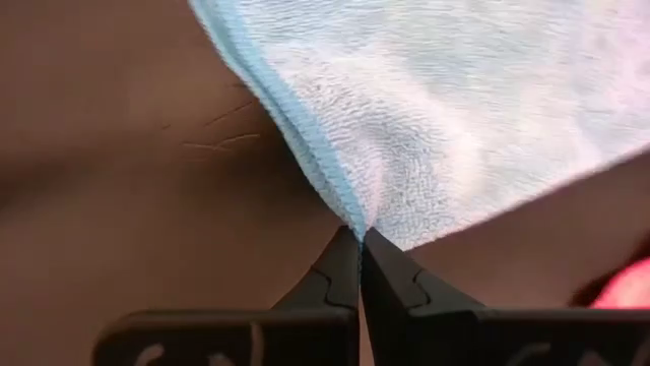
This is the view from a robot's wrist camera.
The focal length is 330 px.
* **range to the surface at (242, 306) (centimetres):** 15.5
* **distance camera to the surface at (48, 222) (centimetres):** 13.5
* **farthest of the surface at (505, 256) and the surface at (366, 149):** surface at (505, 256)
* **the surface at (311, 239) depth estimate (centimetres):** 15.2
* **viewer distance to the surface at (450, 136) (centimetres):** 14.4
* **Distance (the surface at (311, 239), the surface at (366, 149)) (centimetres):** 4.9
